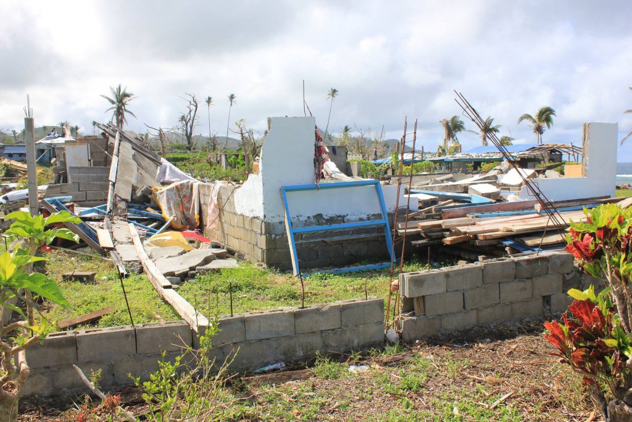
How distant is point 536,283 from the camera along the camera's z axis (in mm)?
5801

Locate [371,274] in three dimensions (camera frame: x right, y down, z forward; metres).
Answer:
(0.94, 1.07, 8.09)

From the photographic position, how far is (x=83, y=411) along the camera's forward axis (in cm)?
352

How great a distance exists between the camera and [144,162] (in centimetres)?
1705

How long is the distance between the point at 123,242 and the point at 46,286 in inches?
345

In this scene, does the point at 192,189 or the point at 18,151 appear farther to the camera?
the point at 18,151

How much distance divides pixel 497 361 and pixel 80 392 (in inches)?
150

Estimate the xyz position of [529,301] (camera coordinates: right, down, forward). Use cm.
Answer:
(257, 109, 578)

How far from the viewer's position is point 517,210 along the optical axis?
10.0m

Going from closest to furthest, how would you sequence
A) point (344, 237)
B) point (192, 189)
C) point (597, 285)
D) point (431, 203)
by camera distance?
1. point (597, 285)
2. point (344, 237)
3. point (431, 203)
4. point (192, 189)

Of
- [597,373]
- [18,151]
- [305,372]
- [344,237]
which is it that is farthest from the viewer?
[18,151]

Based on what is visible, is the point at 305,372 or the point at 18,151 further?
the point at 18,151

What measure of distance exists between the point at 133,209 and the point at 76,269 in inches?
228

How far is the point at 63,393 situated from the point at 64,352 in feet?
1.10

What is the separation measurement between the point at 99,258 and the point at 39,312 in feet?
22.1

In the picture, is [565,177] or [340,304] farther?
[565,177]

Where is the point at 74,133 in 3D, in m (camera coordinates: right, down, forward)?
(-15.32, -4.94, 30.47)

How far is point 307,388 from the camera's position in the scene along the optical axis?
162 inches

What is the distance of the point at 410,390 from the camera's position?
4070 millimetres

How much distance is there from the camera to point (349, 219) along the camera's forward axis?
9.09 metres

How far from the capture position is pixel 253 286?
7.29m

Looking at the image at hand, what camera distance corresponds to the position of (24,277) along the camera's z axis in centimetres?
225

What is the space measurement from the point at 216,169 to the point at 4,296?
1732cm
